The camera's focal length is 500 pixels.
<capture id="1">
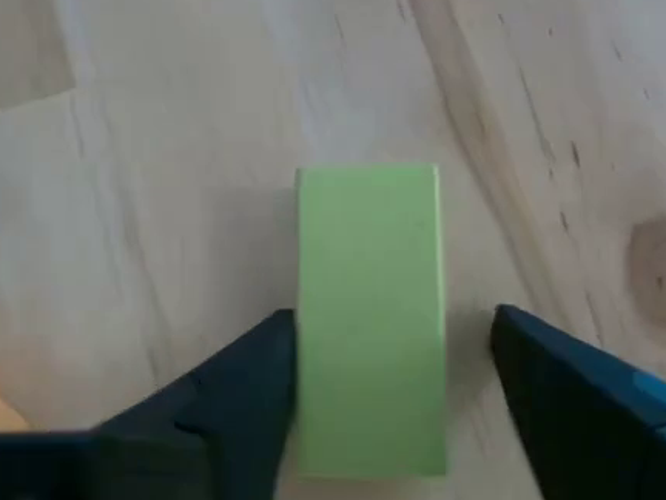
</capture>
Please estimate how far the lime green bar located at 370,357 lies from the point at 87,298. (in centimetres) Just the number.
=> 6.8
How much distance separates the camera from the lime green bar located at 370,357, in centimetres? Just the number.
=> 8.8
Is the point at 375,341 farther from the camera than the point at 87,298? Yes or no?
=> no
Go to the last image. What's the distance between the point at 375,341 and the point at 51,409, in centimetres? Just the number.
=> 7.6
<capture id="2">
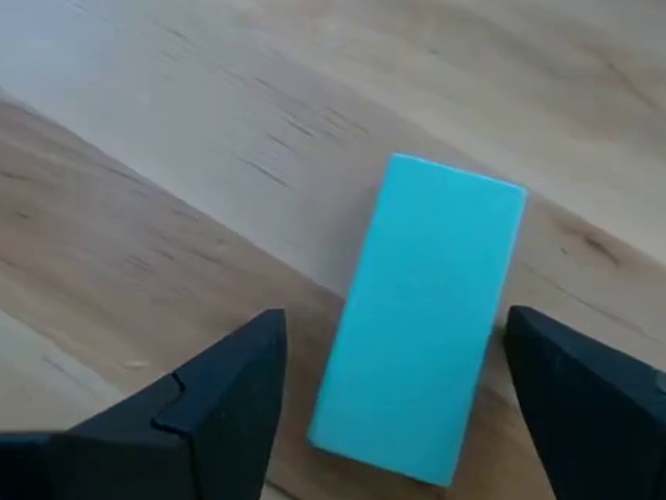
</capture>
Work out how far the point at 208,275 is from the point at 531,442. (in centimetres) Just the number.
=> 8.2
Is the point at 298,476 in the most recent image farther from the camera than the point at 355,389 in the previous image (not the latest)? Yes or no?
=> yes
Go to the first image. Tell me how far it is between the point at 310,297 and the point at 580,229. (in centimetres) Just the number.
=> 6.2
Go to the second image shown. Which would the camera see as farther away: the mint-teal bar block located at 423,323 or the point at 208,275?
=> point at 208,275
